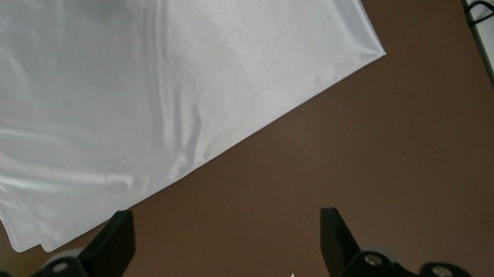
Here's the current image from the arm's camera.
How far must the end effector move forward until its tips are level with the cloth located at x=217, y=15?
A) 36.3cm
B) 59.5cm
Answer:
A) 36.3cm
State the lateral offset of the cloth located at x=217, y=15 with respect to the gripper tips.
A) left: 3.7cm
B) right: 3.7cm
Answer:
A) left: 3.7cm
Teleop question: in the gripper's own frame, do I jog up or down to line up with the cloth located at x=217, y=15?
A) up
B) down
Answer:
A) up
